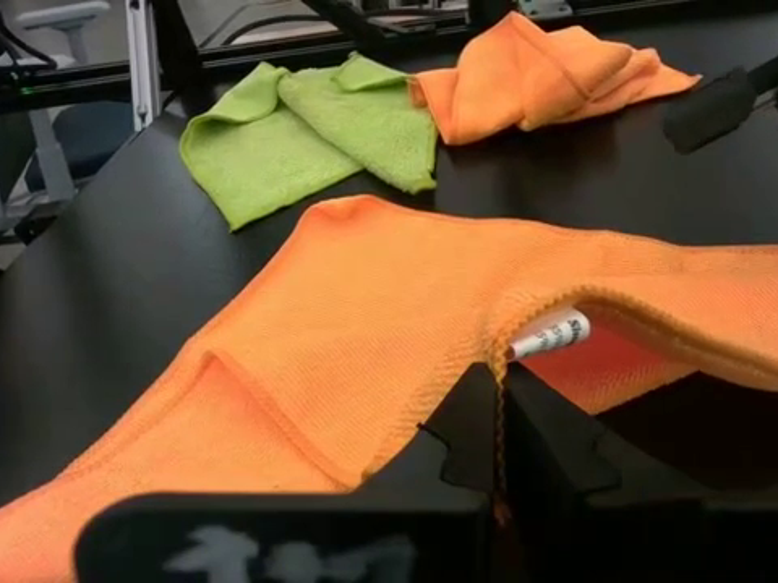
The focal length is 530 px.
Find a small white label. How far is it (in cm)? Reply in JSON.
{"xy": [561, 329], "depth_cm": 12.0}
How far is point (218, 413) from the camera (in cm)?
23.2
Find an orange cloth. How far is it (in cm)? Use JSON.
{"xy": [396, 293], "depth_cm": 27.9}
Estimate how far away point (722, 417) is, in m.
0.212
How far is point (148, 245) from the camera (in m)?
0.354
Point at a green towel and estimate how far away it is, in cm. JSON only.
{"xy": [305, 127], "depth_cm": 45.3}
